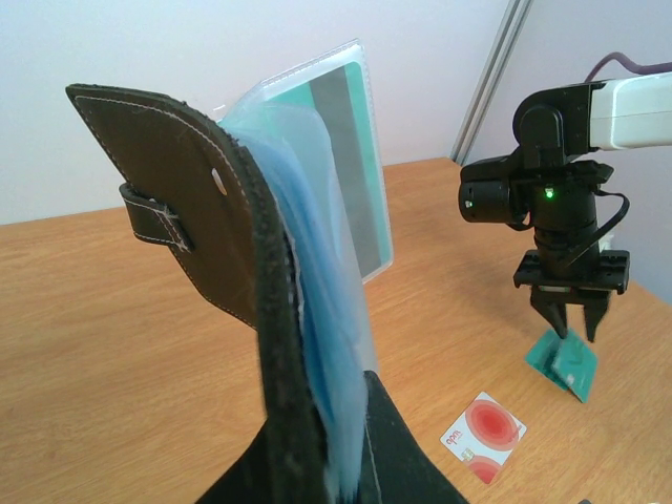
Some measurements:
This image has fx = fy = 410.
> Tell me how far into the scene point (211, 389) sits, measured from the camera.
38.4cm
> How far is point (182, 167) from where the picture was taken?
10.3cm
> Distance of point (63, 173) from the lens?
50.8cm
> please estimate depth for point (387, 42)
65.7cm
> Which one is more distant from the lens: point (294, 205) or point (63, 32)?
point (63, 32)
